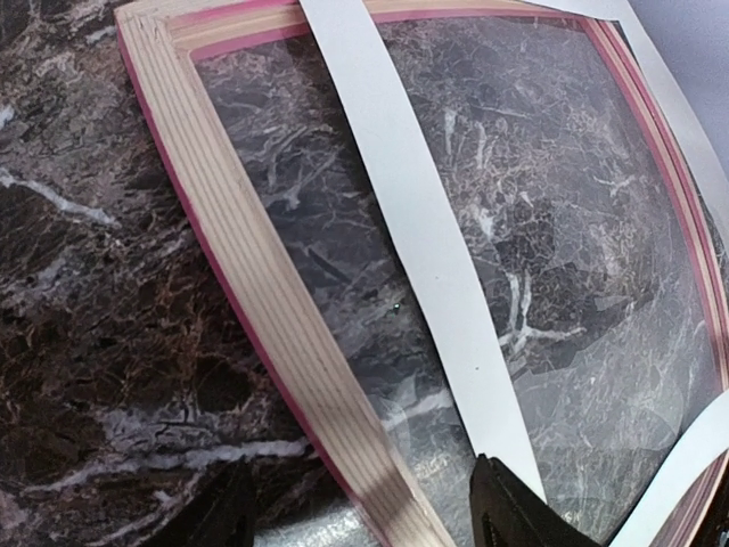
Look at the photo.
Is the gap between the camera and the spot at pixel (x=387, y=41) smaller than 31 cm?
Yes.

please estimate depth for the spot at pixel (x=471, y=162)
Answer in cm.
15.2

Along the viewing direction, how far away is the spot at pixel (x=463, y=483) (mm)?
129

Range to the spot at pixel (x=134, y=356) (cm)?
9.6

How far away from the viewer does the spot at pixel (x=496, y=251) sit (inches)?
5.9

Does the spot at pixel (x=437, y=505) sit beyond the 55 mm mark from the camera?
Yes.

